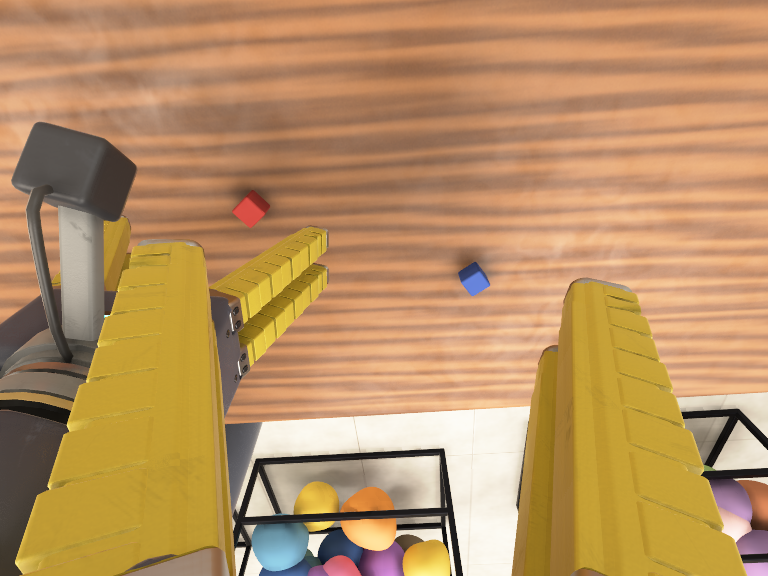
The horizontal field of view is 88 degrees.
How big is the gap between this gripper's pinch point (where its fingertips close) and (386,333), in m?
0.309

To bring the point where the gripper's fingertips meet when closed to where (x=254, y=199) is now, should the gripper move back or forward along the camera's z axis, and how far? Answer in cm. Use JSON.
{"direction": "forward", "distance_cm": 20.9}

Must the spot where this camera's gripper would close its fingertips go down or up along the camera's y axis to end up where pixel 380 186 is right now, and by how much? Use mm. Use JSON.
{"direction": "up", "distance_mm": 101}

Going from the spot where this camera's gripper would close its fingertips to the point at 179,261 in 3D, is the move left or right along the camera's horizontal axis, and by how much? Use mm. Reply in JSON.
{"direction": "left", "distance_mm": 60}

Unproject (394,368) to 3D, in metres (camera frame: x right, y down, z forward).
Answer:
(0.013, 0.097, 0.480)

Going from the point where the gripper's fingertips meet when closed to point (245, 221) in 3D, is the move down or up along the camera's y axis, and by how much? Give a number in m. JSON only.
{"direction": "up", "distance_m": 0.068}

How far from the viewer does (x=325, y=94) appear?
0.325 metres

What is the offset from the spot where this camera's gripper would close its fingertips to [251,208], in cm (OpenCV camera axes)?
(-11.8, -7.8, 20.6)

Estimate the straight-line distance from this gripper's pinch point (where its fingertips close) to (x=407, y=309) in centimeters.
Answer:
29.0

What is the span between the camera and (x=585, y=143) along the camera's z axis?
0.345 m

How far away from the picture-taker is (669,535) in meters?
0.061

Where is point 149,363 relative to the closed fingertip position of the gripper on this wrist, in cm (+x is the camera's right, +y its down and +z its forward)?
(-4.8, 0.7, -6.6)

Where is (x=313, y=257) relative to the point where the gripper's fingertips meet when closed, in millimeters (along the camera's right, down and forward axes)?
(-48, -28, 120)

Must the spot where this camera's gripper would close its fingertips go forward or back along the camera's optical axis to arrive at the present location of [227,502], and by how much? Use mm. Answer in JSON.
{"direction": "back", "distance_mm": 57}

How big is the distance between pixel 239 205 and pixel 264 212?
0.022 m

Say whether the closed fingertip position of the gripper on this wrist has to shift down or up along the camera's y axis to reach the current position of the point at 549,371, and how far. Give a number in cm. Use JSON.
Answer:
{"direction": "down", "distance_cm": 2.1}

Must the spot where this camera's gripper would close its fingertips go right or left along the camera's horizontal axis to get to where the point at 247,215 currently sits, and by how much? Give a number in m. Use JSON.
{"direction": "left", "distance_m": 0.122}

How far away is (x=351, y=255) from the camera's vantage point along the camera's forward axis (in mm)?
401

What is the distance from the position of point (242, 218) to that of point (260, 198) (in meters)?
0.025

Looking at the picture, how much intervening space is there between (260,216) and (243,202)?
0.060ft
